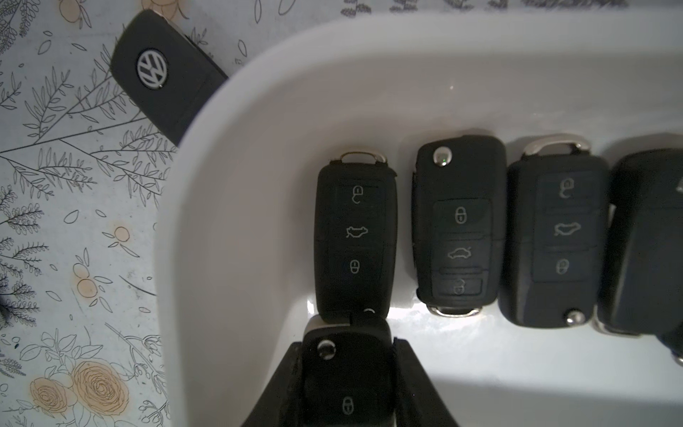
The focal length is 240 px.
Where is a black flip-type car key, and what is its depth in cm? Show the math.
Pixel: (354, 246)
Opposite edges: (314, 235), (396, 235)
Size in pixels = 396 - 314 = 82 px
Physical size: about 3.2 cm
Depth = focal length * physical size / size in pixels = 240 * 3.2 / 82 = 9.4 cm
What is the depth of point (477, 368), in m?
0.12
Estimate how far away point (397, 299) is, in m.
0.12
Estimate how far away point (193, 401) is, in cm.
6.3
